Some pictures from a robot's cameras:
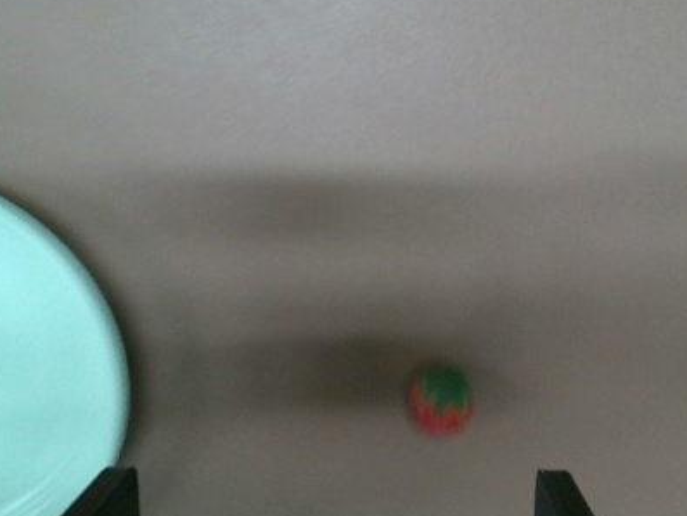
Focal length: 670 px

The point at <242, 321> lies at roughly 31.9cm from the camera.
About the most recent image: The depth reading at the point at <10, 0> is 28.4cm.
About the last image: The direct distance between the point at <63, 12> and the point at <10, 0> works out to 2.1cm.
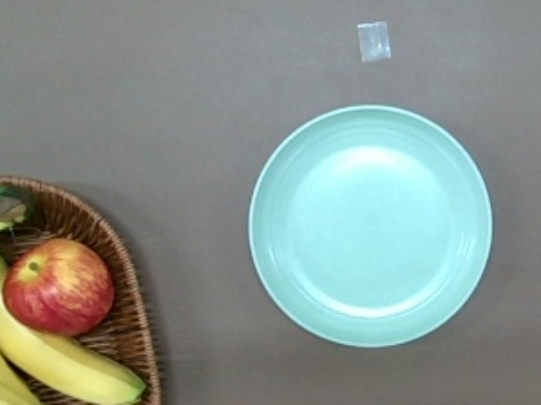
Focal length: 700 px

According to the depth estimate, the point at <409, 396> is 59.1cm from the camera.
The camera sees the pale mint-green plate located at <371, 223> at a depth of 58.6cm.
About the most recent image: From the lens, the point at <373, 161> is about 58.5cm away.
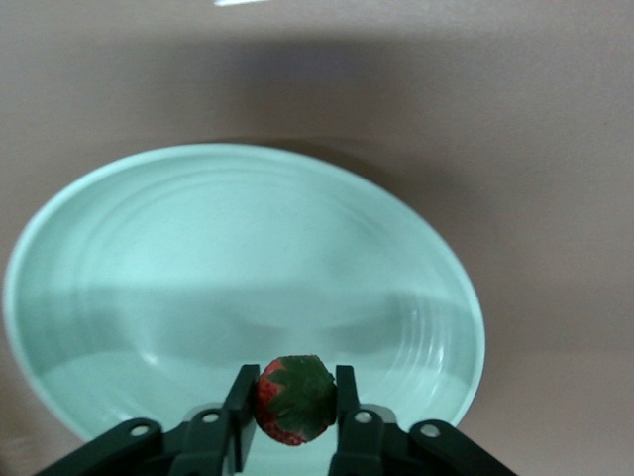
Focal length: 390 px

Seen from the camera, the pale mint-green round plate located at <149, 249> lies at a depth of 16.1cm.
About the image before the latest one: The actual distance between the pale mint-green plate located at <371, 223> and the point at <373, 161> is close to 5.1cm.
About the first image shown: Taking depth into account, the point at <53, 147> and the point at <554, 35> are 22.9cm apart.
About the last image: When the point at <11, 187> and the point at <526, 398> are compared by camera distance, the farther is the point at <526, 398>.
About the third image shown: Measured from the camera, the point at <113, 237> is 15.4cm away.
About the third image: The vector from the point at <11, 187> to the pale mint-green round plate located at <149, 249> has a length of 6.2cm.
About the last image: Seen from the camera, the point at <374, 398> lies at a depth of 19.5cm.
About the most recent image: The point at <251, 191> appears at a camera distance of 14.7cm.
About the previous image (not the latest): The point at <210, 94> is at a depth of 60.6cm.
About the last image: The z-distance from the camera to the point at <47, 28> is 13.0cm.
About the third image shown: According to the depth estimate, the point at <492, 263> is 16.6cm from the camera.
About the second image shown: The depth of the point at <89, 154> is 62.0cm.
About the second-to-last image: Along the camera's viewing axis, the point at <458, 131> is 58.1cm out.
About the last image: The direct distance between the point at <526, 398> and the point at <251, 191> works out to 18.1cm.
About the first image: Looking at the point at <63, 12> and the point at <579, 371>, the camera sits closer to the point at <63, 12>.
